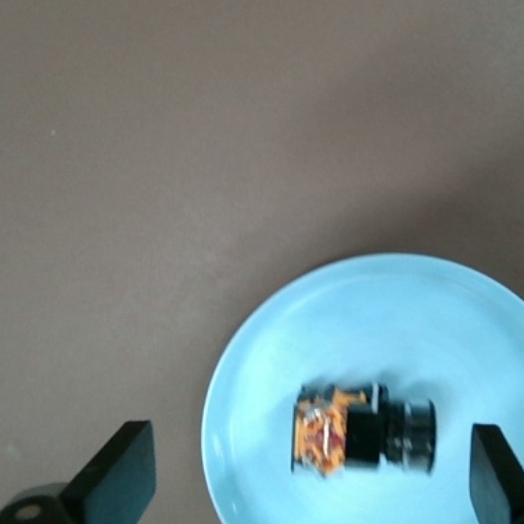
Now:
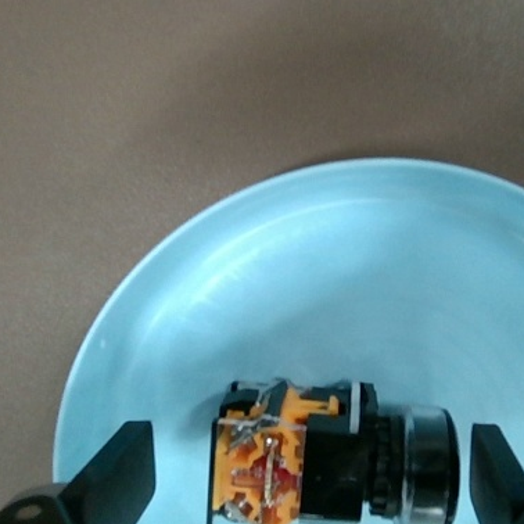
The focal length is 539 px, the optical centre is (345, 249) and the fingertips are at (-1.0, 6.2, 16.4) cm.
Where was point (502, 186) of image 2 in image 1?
[459, 266]
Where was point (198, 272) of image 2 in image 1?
[283, 319]
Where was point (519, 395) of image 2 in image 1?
[477, 385]
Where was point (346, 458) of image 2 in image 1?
[370, 428]
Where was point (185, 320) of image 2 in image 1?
[273, 349]
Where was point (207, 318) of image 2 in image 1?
[286, 347]
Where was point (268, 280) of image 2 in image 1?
[323, 323]
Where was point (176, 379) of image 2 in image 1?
[267, 383]
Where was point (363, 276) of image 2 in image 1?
[380, 318]
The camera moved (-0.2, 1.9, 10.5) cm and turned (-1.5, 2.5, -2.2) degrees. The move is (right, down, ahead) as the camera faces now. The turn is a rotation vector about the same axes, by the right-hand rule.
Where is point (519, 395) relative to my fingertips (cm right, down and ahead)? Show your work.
Same point in image 1: (477, 385)
Lens distortion: small
Without the rotation = (477, 385) rotated by (1.5, -2.5, 2.2) degrees = (447, 373)
Shift in x = 447 - 519 = -72 px
Pixels from centre = 447 - 345 = 102 px
Depth = (focal length · move right - pixels from centre · move ahead) / shift = (539 · (-0.2) - 102 · 10.5) / (-72) = (-107.8 - 1071) / (-72) = -1178.8 / (-72) = 16.4 cm
Right of the camera = (x - centre x) · depth / focal length = (519 - 345) · 16.4 / 539 = 5.3 cm
Down from the camera = (y - centre y) · depth / focal length = (395 - 249) · 16.4 / 539 = 4.4 cm
From the fingertips = (right, down, depth) - fingertips = (5.3, 4.4, 16.4) - (-1.0, 6.2, 16.4) = (6.3, -1.8, 0.0) cm
If I closed now, would that point be between the fingertips? no
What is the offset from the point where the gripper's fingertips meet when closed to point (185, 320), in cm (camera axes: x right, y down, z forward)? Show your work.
Same point in image 1: (273, 349)
Lens distortion: small
Without the rotation = (273, 349) rotated by (1.5, -2.5, 2.2) degrees = (246, 332)
Shift in x = 246 - 185 = 61 px
Pixels from centre = 246 - 345 = -99 px
Depth = (focal length · move right - pixels from centre · move ahead) / shift = (539 · (-0.2) - (-99) · 10.5) / 61 = (-107.8 - (-1039.5)) / 61 = 931.7 / 61 = 15.3 cm
Right of the camera = (x - centre x) · depth / focal length = (185 - 345) · 15.3 / 539 = -4.5 cm
Down from the camera = (y - centre y) · depth / focal length = (320 - 249) · 15.3 / 539 = 2.0 cm
From the fingertips = (right, down, depth) - fingertips = (-4.5, 2.0, 15.3) - (-1.0, 6.2, 16.4) = (-3.5, -4.2, -1.1) cm
If I closed now, would that point be between the fingertips? no
